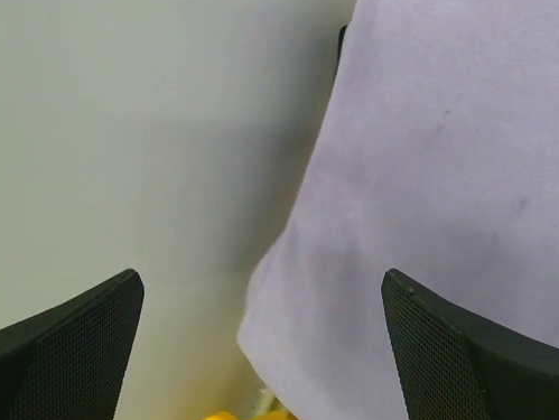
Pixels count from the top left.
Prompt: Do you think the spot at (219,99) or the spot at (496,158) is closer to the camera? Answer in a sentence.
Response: Looking at the spot at (219,99) and the spot at (496,158), the camera sits closer to the spot at (496,158).

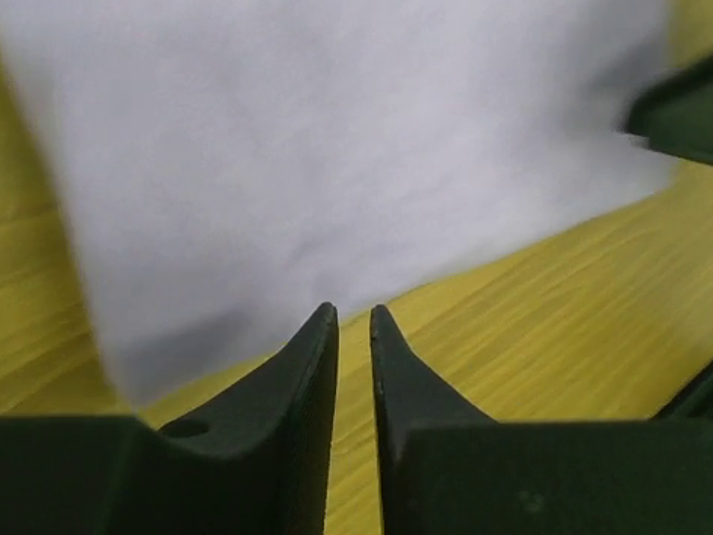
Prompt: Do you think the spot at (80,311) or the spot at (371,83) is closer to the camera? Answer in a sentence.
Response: Looking at the spot at (80,311) and the spot at (371,83), the camera sits closer to the spot at (80,311).

